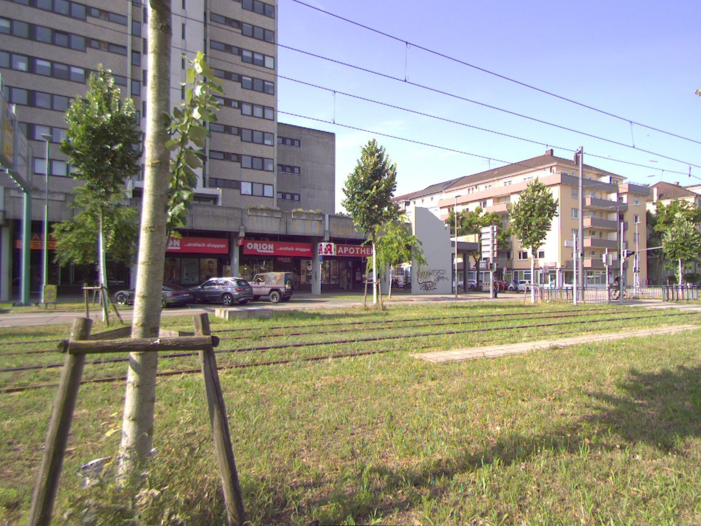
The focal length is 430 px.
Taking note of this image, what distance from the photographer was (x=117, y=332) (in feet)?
33.5

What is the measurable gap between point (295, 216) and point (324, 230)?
110 inches

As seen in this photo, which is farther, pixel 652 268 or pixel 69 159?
pixel 652 268

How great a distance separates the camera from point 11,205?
26.4 metres

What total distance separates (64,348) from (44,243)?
995 inches

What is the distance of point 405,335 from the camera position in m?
9.67

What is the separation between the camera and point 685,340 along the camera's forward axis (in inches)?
337

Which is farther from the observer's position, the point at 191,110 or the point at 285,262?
the point at 285,262

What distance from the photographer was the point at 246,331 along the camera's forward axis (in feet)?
34.6

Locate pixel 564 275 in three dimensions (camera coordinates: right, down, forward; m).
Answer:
(31.23, 1.71, 62.12)

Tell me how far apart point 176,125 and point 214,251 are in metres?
38.5

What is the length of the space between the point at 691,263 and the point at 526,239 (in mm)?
76328

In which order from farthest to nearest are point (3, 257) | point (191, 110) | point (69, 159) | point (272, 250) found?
point (272, 250), point (3, 257), point (69, 159), point (191, 110)

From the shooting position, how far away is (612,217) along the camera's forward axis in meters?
62.6

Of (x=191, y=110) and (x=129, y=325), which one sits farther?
(x=129, y=325)

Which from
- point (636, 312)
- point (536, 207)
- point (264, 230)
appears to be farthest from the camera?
point (264, 230)

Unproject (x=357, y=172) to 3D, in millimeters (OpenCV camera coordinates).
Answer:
(283, -3567, 17743)

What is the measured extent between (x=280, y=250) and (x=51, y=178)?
21.1 m

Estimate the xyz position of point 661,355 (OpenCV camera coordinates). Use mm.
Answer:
(5178, 1485, 7035)

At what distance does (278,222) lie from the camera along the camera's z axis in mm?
34683

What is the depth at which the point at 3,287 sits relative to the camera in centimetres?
2735

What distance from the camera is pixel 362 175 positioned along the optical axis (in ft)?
58.0

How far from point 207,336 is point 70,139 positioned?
6856 mm
